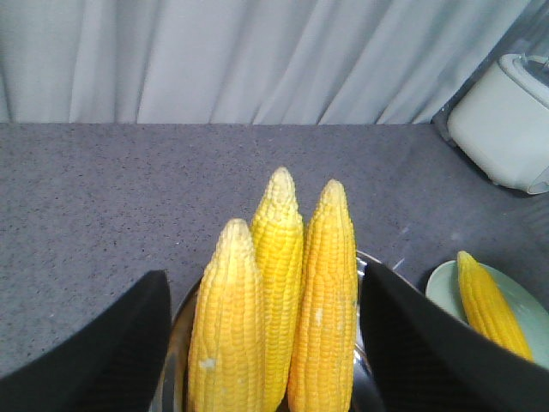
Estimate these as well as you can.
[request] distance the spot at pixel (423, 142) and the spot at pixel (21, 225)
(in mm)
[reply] Close to 673 mm.
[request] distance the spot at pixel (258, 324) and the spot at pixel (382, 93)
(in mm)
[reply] Close to 586 mm.
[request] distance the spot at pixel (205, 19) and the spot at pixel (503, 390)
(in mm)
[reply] Close to 504 mm.
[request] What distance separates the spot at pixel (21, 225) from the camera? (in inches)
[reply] Looks like 17.1 in.
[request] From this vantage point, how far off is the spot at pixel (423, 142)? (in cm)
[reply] 80.9 cm.
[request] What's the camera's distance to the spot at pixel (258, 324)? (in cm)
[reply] Estimated at 26.6 cm.
